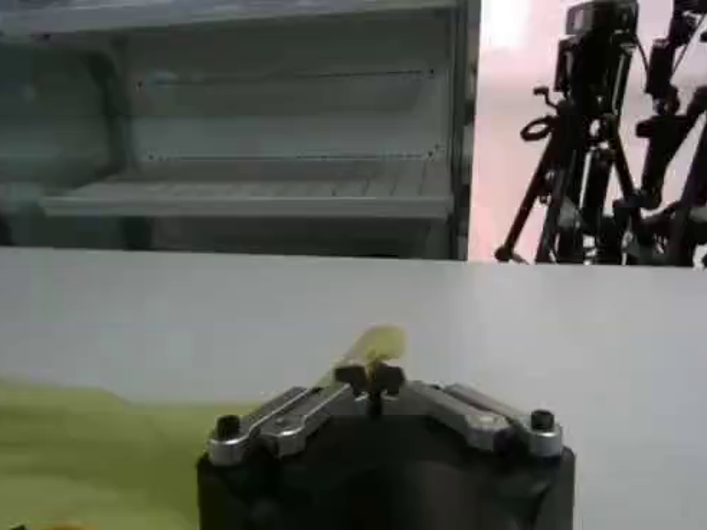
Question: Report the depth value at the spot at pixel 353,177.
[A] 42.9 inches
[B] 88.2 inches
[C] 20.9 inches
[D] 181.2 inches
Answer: [A]

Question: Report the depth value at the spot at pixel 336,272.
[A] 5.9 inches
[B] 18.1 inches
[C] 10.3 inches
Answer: [B]

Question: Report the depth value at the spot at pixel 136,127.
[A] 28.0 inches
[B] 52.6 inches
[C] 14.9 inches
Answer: [B]

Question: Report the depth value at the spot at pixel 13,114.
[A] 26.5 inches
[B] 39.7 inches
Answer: [B]

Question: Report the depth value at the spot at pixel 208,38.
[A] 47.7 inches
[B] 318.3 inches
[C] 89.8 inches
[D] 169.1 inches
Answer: [A]

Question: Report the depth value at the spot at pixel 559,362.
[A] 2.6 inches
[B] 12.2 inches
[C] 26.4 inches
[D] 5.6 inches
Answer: [B]

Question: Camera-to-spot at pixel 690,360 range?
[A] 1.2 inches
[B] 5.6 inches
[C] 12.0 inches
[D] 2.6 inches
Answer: [C]

